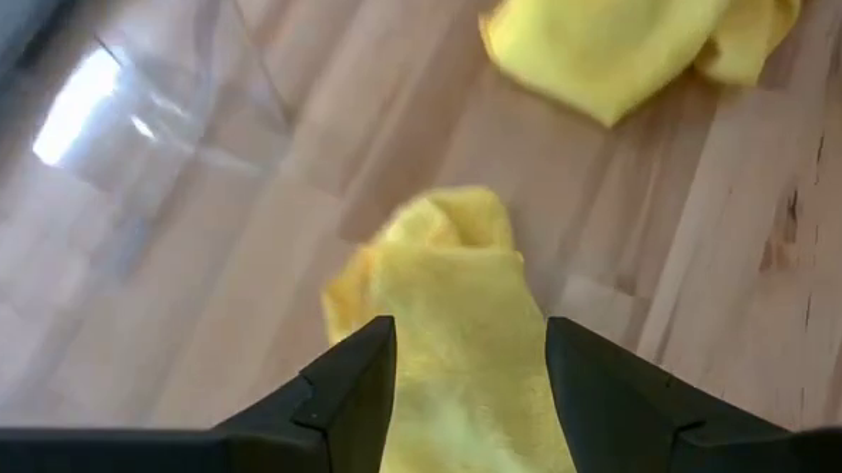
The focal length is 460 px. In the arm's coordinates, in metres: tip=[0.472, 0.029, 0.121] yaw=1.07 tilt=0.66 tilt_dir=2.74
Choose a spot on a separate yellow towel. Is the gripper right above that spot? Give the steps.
Separate yellow towel: pixel (477, 458)
Going straight down, the gripper lands at: (476, 368)
Offset right in the image: about 0.000 m
Offset up in the image: about -0.035 m
Image right, in the arm's axes = (cos(yaw), sin(yaw)) = (cos(1.07), sin(1.07)) = (0.480, 0.877)
Image up, in the arm's axes = (-sin(yaw), cos(yaw)) = (-0.877, 0.480)
Move = offset right * image right + offset up * image up = 0.000 * (0.480, 0.877) + (-0.035) * (-0.877, 0.480) = (0.031, -0.017) m
New position = tip + move = (0.472, 0.029) + (0.031, -0.017) = (0.503, 0.012) m
Distance to move = sqrt(0.031^2 + (-0.017)^2) = 0.035 m
Lined up (within 0.02 m)? 0.035 >= 0.02, so no
